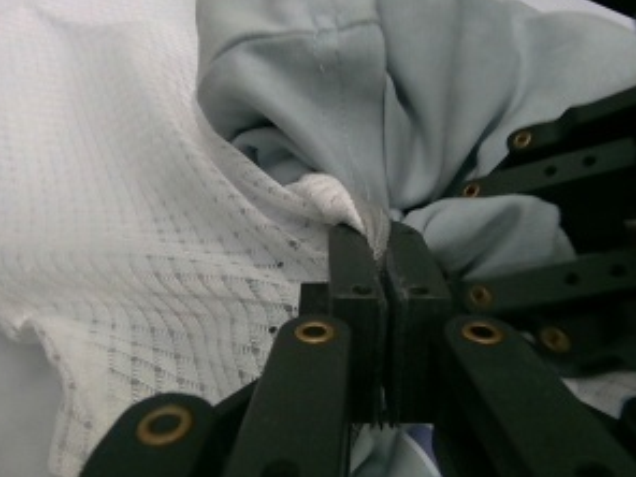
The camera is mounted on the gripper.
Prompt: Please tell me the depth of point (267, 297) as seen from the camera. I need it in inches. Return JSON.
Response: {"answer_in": 5.2}

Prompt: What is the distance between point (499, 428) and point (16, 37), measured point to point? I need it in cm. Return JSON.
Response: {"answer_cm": 31.4}

